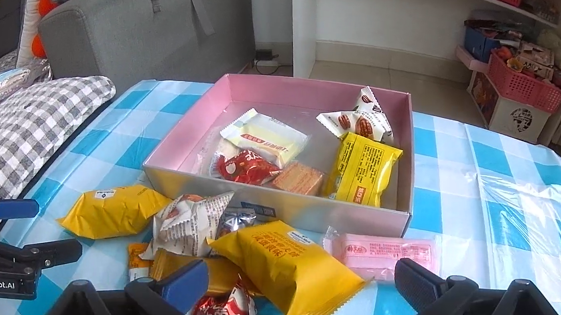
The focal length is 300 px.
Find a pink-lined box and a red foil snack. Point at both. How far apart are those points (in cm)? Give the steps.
Pink-lined box: at (295, 210), depth ≈ 24.4 cm
Red foil snack: at (246, 168), depth ≈ 26.6 cm
Difference in the image plane ≈ 5.7 cm
Depth difference = 26.6 - 24.4 = 2.2 cm
Total distance = √(difference in the image plane² + depth difference²) = √(5.7² + 2.2²) = 6.1 cm
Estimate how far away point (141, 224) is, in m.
0.232
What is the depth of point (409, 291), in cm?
10.9
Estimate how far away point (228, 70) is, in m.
0.967
